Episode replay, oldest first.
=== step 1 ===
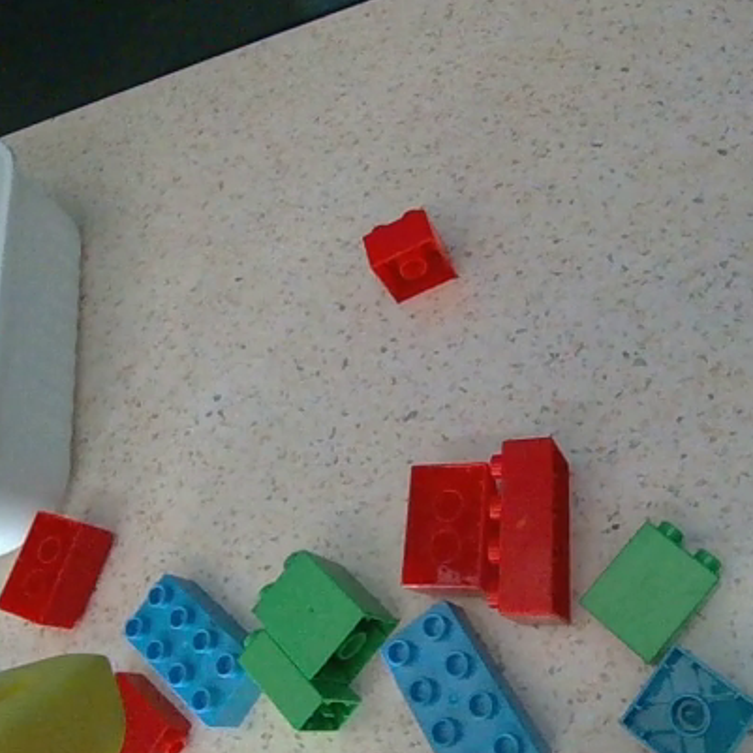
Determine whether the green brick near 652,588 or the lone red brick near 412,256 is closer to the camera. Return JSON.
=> {"result": "green brick"}
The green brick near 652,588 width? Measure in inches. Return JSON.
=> {"result_in": 1.2}
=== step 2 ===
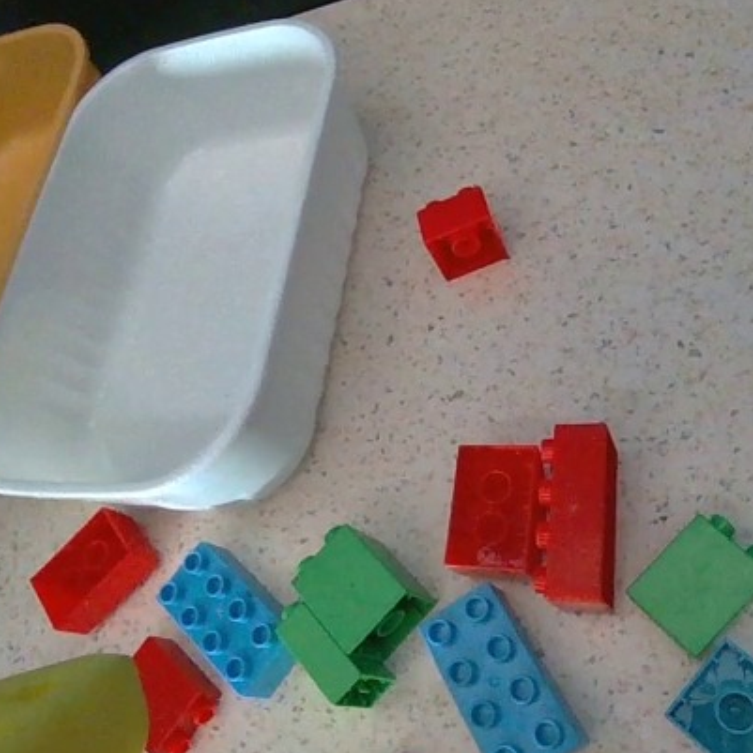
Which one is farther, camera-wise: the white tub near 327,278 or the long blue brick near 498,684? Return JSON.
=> {"result": "white tub"}
